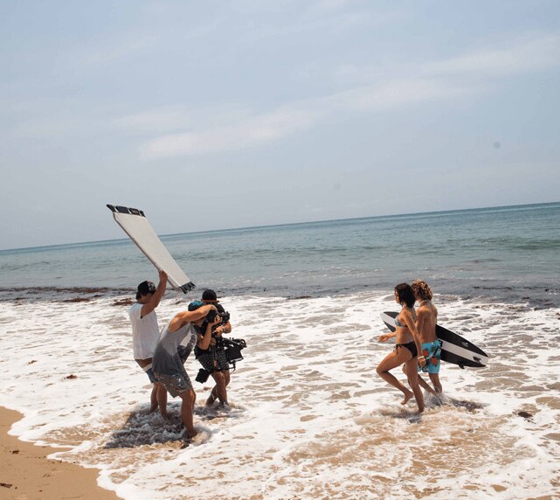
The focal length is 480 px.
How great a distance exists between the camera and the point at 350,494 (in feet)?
13.8

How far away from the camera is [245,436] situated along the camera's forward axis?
569 centimetres

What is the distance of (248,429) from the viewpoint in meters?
5.91

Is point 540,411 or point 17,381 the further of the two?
point 17,381

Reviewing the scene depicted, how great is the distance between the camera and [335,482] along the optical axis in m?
4.43

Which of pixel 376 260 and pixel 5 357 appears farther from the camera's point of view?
pixel 376 260

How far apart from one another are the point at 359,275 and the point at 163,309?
29.5 ft

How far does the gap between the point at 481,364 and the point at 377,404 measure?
66.1 inches

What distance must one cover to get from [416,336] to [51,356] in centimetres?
809

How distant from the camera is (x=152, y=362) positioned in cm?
582

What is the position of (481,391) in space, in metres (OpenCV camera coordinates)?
(2.89, 2.03, 6.76)

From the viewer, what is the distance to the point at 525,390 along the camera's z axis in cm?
664

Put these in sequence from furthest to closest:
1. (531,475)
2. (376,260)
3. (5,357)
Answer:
(376,260) → (5,357) → (531,475)

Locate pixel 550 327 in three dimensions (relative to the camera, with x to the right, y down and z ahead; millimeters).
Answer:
(5789, 1661, 10073)

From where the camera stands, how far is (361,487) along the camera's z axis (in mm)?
4316

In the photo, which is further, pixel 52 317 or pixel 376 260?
pixel 376 260

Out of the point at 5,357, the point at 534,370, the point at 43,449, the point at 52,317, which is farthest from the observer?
the point at 52,317

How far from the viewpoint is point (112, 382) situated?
8.27 m

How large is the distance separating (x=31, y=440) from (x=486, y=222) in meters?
69.3

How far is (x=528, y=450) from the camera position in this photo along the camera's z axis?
15.8 ft

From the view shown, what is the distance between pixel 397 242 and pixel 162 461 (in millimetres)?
37240

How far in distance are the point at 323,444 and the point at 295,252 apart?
35.2m

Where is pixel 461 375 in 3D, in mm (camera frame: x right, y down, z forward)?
(2920, 2020, 7595)
